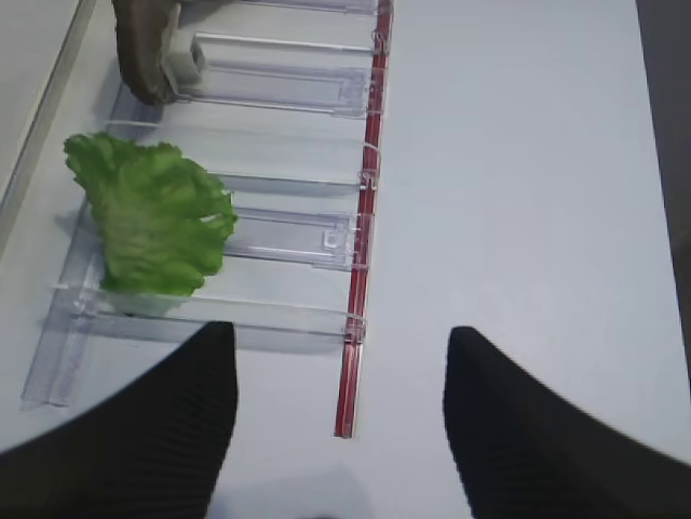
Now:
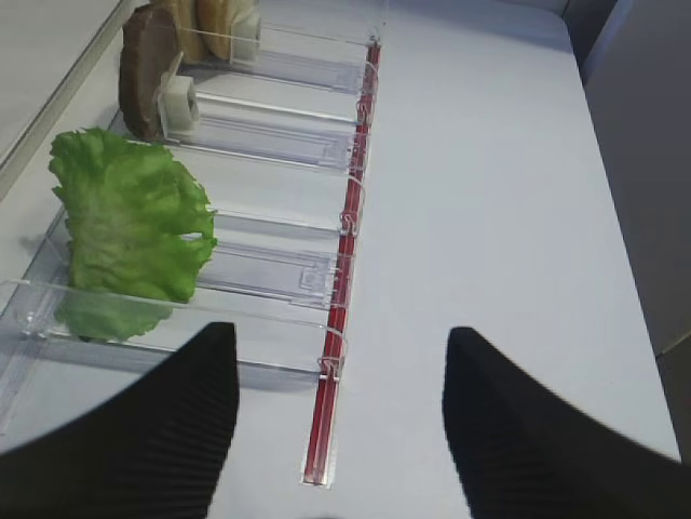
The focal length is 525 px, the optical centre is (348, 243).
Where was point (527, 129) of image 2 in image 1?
[562, 42]
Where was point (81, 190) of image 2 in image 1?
[100, 190]
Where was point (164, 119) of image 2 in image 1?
[172, 77]
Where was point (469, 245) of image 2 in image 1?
[491, 192]
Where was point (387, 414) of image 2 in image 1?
[407, 371]
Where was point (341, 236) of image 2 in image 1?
[361, 190]
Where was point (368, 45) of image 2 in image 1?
out of view
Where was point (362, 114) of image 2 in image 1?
[378, 43]
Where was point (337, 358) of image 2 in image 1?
[360, 325]
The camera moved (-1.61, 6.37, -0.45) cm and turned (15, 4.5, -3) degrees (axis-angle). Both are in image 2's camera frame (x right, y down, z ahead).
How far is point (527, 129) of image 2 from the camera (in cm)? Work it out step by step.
Same point in image 1: (562, 42)
Lens distortion: small
Corrected for the turn = (562, 42) rotated by (-15, -4.5, 3) degrees = (510, 201)
Shift in y = 201 - 129 = 72 px
Pixels from centre = 201 - 243 = -42 px
Depth = (focal length * move down - pixels from centre * move ahead) / shift = (525 * 6.37 - (-42) * (-0.45)) / 72 = (3344.25 - 18.9) / 72 = 3325.35 / 72 = 46.2 cm
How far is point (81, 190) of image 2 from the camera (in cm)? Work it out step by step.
Same point in image 1: (100, 190)
Lens distortion: small
Corrected for the turn = (100, 190) rotated by (-15, -4.5, 3) degrees = (46, 314)
Shift in y = 314 - 190 = 124 px
Pixels from centre = 314 - 243 = 71 px
Depth = (focal length * move down - pixels from centre * move ahead) / shift = (525 * 6.37 - 71 * (-0.45)) / 124 = (3344.25 - (-31.95)) / 124 = 3376.2 / 124 = 27.2 cm
